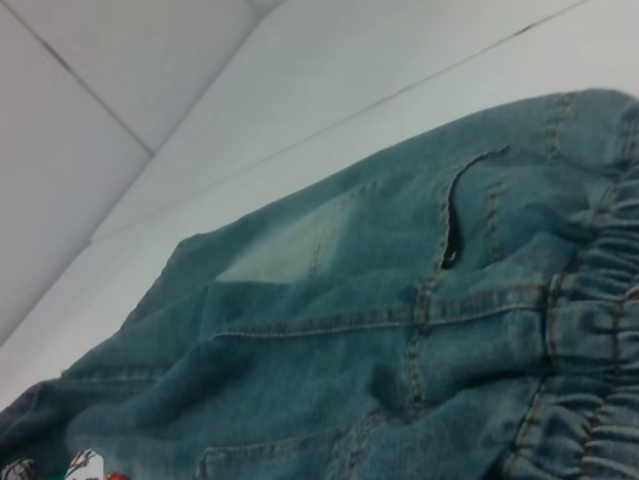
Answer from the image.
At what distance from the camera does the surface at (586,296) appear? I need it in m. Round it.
Estimated at 0.26 metres.
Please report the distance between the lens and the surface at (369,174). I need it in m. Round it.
The surface at (369,174) sits about 0.50 metres away.
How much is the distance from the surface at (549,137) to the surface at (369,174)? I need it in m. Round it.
Approximately 0.15 metres.
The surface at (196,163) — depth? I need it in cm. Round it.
Roughly 92 centimetres.
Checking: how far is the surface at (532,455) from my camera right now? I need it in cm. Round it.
About 24 centimetres from the camera.
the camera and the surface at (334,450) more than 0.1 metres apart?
yes
